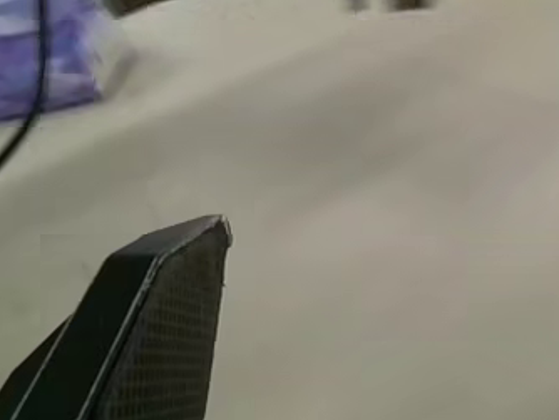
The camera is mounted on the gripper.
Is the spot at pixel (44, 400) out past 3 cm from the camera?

Yep.

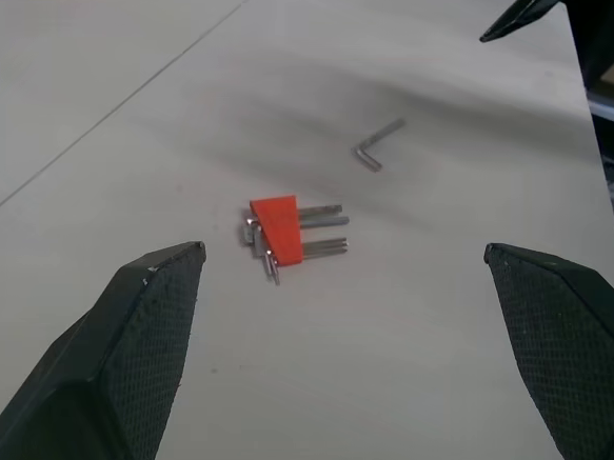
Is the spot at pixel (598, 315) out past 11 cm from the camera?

Nope.

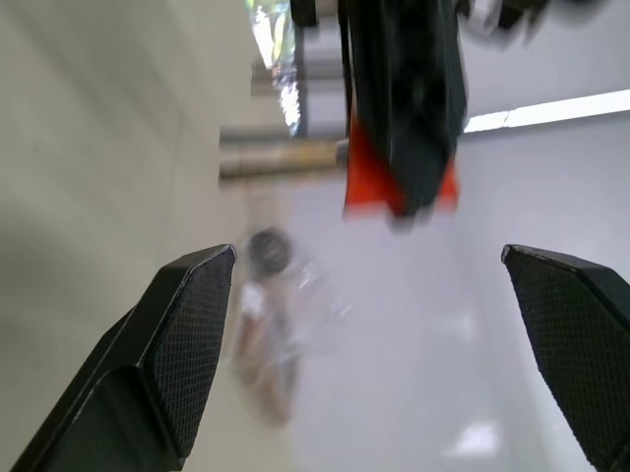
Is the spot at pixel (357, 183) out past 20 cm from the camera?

Nope.

